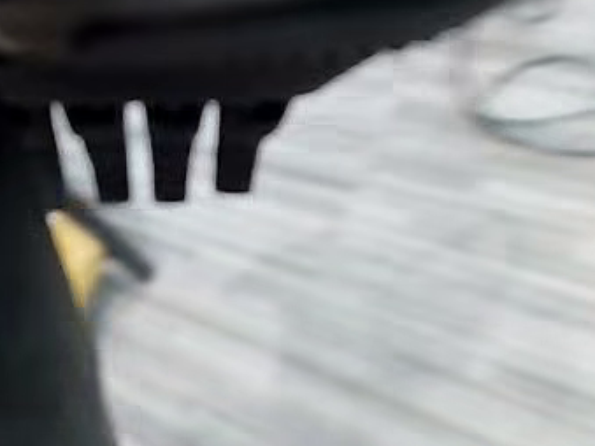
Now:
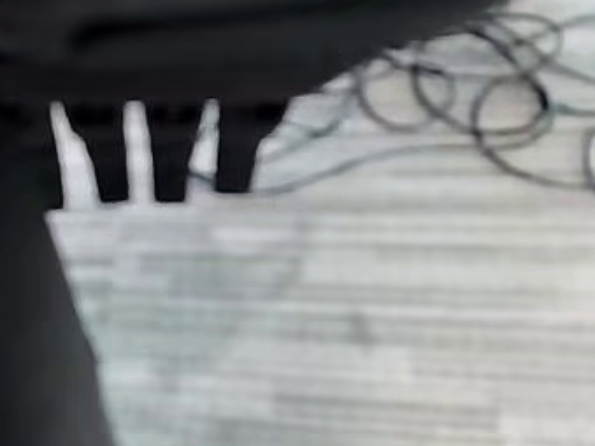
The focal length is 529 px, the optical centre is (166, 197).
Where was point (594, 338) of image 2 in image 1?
out of view
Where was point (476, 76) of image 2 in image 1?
out of view
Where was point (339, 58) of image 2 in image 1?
on the gripper
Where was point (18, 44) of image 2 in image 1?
on the gripper
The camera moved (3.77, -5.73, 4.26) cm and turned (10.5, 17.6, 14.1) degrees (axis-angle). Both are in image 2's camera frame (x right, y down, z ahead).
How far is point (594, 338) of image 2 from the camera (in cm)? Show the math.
Same point in image 1: out of view, so can't triangulate
Estimated depth ≈ 54.9 cm
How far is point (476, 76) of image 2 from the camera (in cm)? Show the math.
Same point in image 1: out of view, so can't triangulate
Estimated depth ≈ 69.9 cm
